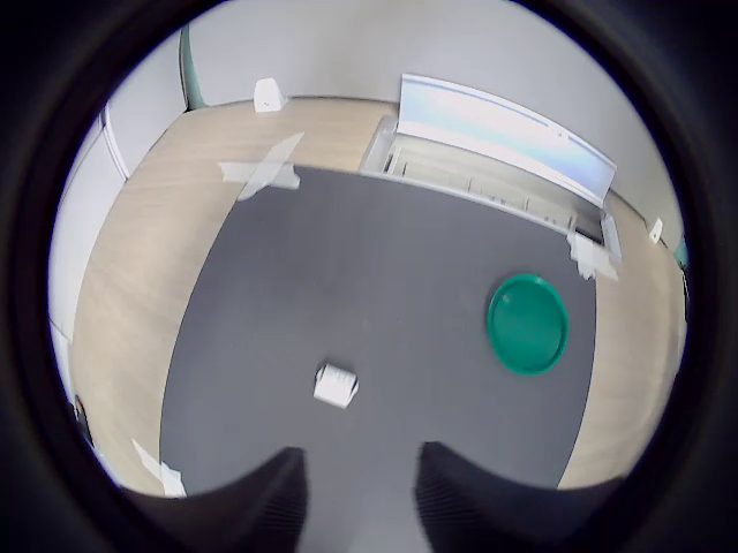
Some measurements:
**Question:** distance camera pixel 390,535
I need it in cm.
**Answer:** 17.5 cm

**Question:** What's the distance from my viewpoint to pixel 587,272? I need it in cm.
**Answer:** 26.6 cm

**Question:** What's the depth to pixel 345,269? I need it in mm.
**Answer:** 267 mm

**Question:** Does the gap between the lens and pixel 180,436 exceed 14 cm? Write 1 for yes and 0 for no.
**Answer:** 1

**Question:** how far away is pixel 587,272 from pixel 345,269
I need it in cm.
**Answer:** 25.0 cm

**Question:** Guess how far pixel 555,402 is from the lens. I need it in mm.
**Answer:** 218 mm

